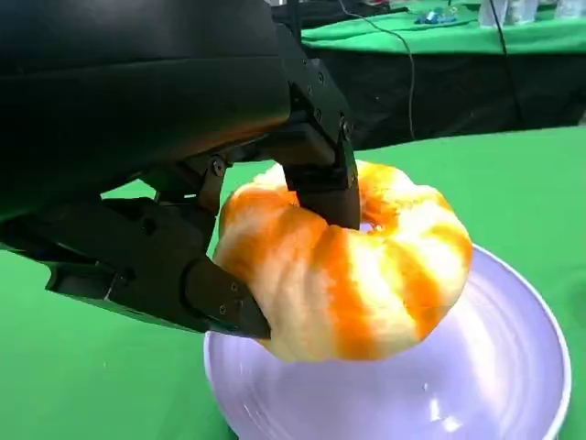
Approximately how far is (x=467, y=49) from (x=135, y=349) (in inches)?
30.58

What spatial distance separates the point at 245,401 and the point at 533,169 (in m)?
0.384

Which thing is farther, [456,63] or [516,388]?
[456,63]

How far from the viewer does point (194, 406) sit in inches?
7.95

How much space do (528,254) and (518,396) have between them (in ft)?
0.446

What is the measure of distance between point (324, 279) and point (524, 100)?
2.726 feet

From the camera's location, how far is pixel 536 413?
16.7 centimetres

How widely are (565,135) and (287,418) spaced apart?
489 millimetres

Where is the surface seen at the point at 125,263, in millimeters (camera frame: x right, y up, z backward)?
(-40, -10, -83)

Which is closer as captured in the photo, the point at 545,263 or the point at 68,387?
the point at 68,387

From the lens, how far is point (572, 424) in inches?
6.89

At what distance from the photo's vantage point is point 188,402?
0.671 feet

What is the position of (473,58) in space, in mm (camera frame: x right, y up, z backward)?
(354, 329, -718)

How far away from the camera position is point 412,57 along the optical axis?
28.43 inches

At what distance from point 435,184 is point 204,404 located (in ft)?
1.013

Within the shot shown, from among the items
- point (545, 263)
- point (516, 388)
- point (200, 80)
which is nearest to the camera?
point (200, 80)

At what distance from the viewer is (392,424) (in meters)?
0.180

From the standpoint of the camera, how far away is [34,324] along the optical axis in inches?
10.63

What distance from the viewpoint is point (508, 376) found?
0.193 metres

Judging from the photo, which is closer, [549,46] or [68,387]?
[68,387]

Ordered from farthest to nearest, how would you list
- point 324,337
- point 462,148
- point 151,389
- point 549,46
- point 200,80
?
point 549,46 > point 462,148 > point 151,389 > point 324,337 > point 200,80

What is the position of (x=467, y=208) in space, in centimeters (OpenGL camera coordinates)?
(16.2, 1.2, -34.3)

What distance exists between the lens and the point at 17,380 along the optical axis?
0.230 meters
